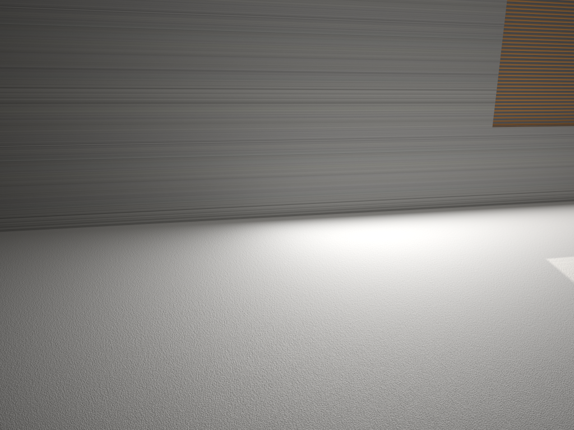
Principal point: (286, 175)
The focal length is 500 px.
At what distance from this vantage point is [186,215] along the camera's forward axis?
3.61m

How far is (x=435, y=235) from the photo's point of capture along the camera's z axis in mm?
3431

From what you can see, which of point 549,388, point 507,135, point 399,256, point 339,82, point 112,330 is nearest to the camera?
point 549,388

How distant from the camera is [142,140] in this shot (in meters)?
3.42

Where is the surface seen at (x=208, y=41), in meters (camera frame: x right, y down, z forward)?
(-0.53, -0.91, 3.37)

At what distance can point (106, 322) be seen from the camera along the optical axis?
88.4 inches

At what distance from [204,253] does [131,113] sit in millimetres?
1105

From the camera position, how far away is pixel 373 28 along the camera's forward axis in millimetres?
3600

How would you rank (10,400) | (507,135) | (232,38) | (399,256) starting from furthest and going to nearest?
(507,135)
(232,38)
(399,256)
(10,400)

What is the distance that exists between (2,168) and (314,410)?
2.65 m

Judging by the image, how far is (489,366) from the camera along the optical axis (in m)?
1.98

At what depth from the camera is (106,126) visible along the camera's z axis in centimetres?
334

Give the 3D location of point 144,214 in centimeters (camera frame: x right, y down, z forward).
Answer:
(-102, 28, 354)

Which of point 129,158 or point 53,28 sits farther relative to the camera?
point 129,158

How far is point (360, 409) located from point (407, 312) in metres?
0.76

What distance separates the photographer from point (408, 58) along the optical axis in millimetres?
3714

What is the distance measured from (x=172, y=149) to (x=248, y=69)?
0.78 metres

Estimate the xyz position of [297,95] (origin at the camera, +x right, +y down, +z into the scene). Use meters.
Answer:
(0.08, -0.58, 3.59)

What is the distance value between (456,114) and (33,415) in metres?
3.38

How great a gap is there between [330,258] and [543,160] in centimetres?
232

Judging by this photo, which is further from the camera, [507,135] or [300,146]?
[507,135]

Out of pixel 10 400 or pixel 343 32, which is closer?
pixel 10 400

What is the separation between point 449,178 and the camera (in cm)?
403
